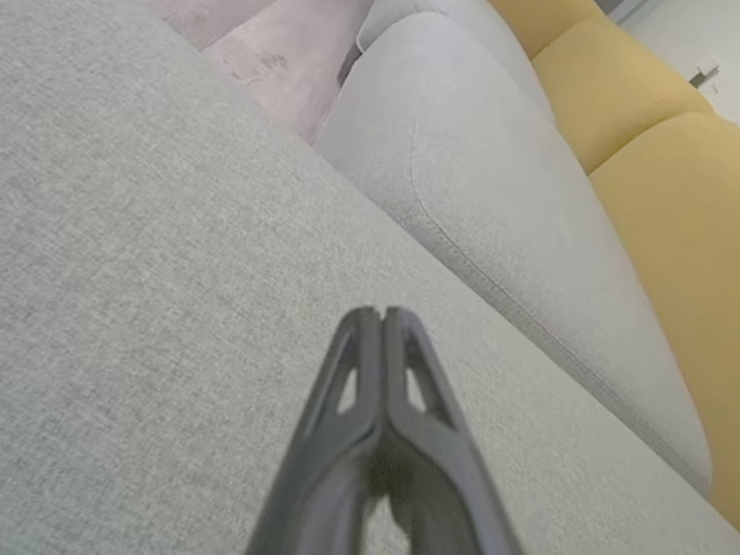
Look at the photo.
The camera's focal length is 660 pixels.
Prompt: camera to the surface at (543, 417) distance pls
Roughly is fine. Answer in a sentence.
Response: The camera is 38 cm from the surface at (543, 417).

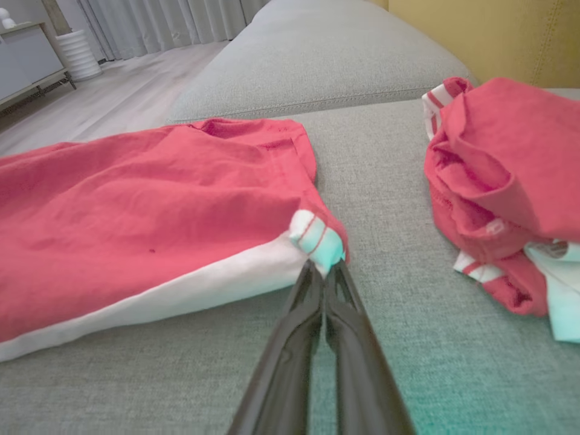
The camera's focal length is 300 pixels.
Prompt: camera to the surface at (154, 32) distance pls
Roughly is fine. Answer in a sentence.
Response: The camera is 323 cm from the surface at (154, 32).

